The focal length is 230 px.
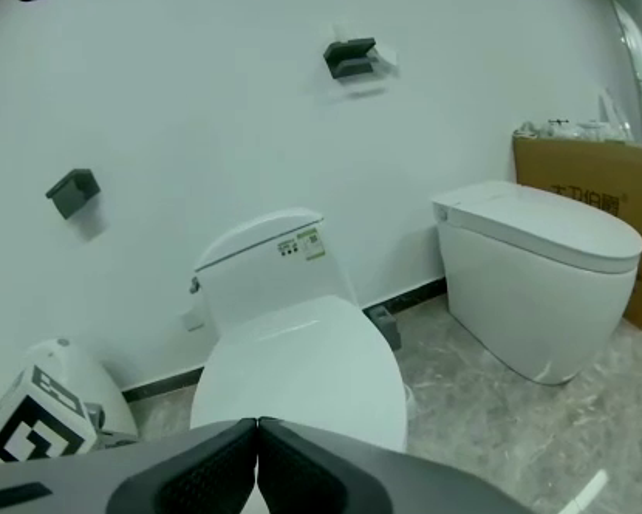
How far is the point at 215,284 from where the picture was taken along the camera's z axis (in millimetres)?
551

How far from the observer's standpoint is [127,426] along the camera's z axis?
0.614 metres

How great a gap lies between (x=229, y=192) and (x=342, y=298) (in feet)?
1.751

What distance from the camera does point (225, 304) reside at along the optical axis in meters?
0.563

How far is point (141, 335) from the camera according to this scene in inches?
31.93

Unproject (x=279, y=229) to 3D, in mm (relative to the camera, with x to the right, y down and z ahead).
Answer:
(-99, -67, 562)

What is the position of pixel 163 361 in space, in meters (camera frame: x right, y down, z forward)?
(-0.746, 0.494, 0.872)

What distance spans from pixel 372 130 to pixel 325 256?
0.573m

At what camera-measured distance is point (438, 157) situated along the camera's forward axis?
3.122ft

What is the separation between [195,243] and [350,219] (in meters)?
0.596

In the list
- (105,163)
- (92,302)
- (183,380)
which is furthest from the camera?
(183,380)

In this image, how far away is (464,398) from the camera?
0.625 meters

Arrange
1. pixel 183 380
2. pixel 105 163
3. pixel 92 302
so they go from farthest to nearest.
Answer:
pixel 183 380 → pixel 92 302 → pixel 105 163

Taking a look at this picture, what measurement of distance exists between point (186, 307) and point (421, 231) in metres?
1.051

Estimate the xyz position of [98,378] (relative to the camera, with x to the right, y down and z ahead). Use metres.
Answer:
(-0.889, 0.476, 0.583)

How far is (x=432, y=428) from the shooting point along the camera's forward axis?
56.9cm

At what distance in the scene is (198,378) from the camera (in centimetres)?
93.7

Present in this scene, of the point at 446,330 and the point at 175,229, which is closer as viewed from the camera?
the point at 175,229

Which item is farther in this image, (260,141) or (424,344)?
(424,344)

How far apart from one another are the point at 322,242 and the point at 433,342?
0.652 meters

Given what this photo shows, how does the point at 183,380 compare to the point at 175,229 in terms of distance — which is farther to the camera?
the point at 183,380

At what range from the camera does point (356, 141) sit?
85.1cm

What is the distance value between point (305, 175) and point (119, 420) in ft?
4.129
